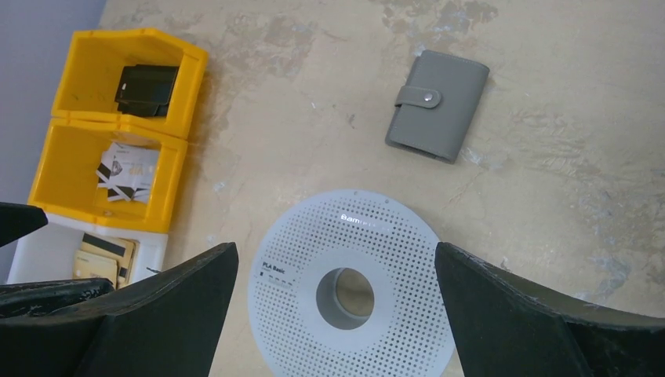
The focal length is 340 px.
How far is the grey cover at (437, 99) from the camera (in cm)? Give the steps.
Physical size ≈ 10.7 cm
Endpoints: (419, 152), (453, 55)
Size in the image = √((453 - 419)² + (152 - 55)²) = 103 px
Distance from the camera = focal length × physical size / size in the image = 340 × 10.7 / 103 = 35.3 cm
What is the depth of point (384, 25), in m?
0.403
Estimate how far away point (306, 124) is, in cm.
41.6
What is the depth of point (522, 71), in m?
0.351
